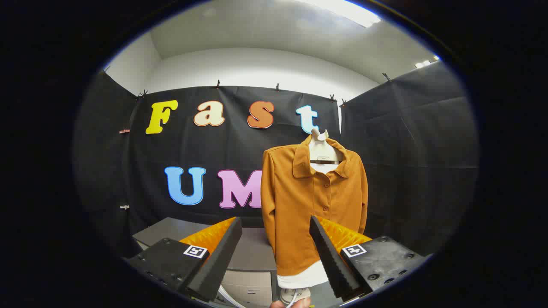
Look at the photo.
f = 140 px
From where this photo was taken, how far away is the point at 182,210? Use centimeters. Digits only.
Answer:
78.2
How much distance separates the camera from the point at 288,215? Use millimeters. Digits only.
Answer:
415
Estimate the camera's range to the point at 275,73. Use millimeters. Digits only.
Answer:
1099
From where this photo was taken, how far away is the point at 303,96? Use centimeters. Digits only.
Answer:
113.4
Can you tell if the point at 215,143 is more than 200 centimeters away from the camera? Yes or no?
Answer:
No.
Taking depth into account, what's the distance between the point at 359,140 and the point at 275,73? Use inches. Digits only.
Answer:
40.5
